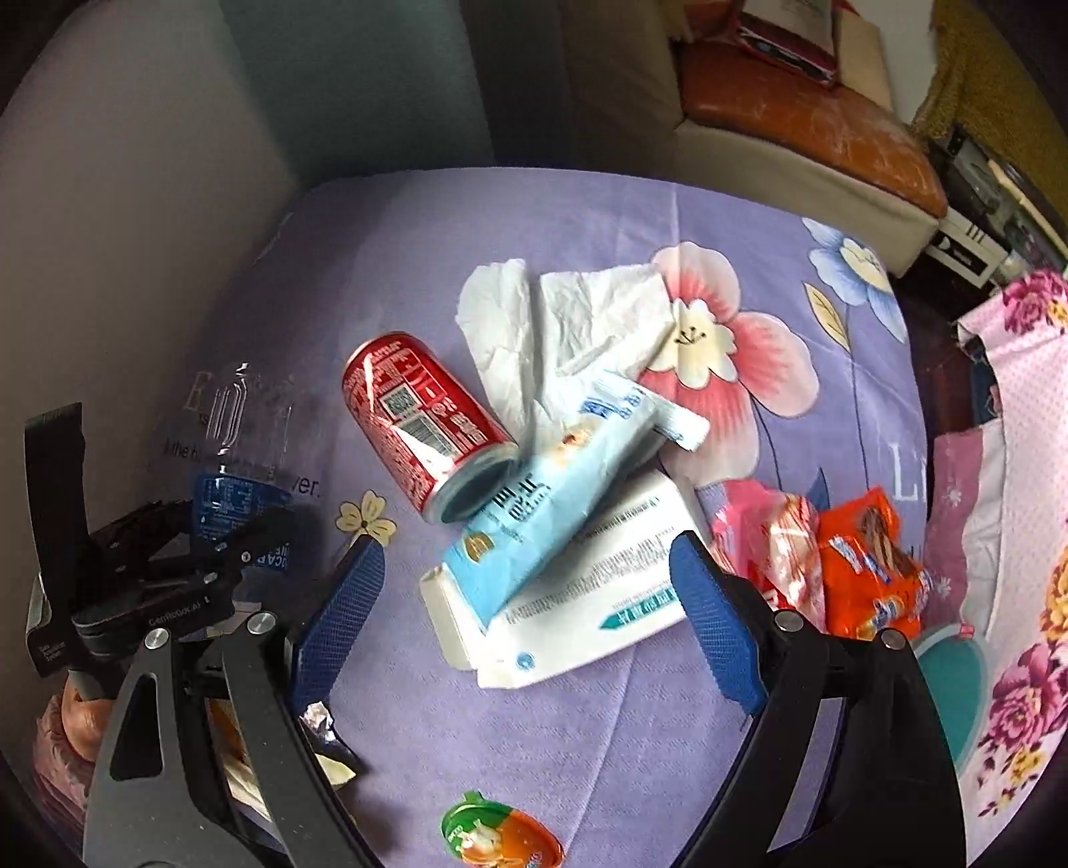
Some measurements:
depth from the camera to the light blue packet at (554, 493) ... 0.161m
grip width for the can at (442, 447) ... 0.052m
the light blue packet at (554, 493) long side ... 0.120m
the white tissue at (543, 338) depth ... 0.239m
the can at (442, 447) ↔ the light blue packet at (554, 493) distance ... 0.051m
